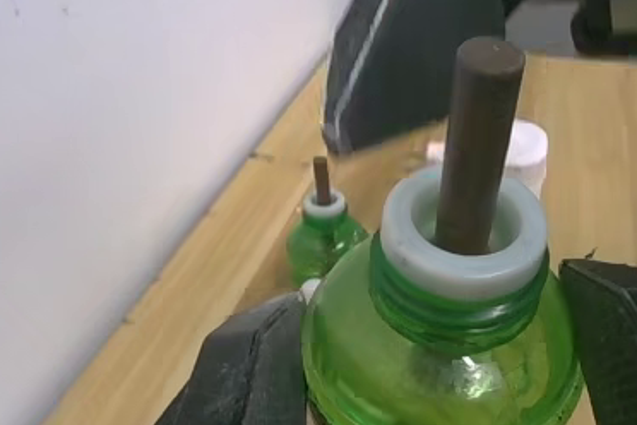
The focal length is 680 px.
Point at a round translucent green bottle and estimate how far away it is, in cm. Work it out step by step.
Position in the image: (444, 379)
Edge pixels: (307, 374), (571, 323)
Apparent span = √((571 − 307)² + (374 − 323)²) = 269 px
Physical span ≈ 3.8 cm
Distance from the camera = focal length × physical span ÷ apparent span = 680 × 3.8 ÷ 269 = 9.6 cm
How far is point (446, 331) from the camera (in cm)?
8.4
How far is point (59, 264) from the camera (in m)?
0.305
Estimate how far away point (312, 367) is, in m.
0.095
